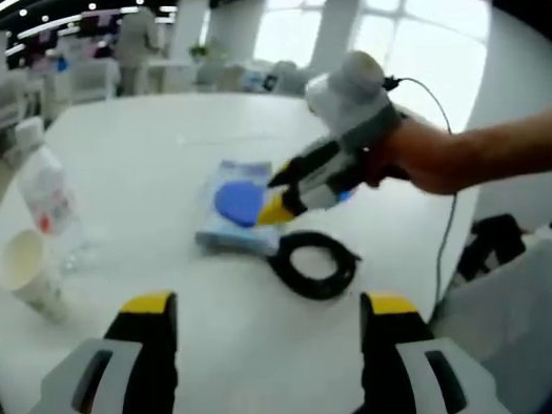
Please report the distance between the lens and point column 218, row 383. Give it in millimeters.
Somewhere near 143 mm.
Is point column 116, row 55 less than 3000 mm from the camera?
yep
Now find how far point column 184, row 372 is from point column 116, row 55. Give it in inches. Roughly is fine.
Roughly 104 in.
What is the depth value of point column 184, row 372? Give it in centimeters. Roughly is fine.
Looks like 14 cm.
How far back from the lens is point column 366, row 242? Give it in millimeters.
It's roughly 340 mm from the lens.
